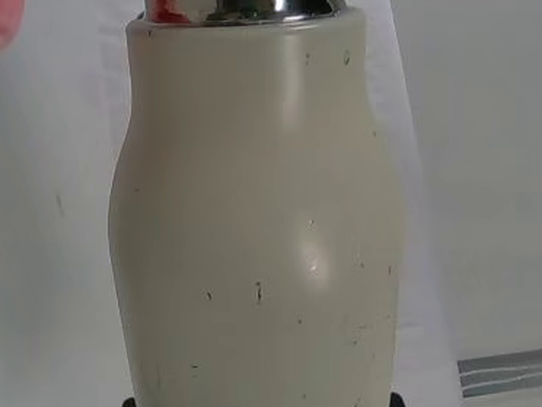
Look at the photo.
Input: Nearer to camera: the thermos @ (258, 264), or point (520, 403)?
Output: the thermos @ (258, 264)
Input: what is distance of point (522, 272) to the camera
Output: approx. 79.1 cm
Input: Which is at a greater distance from the camera, point (37, 3) or point (130, 207)?
Output: point (37, 3)
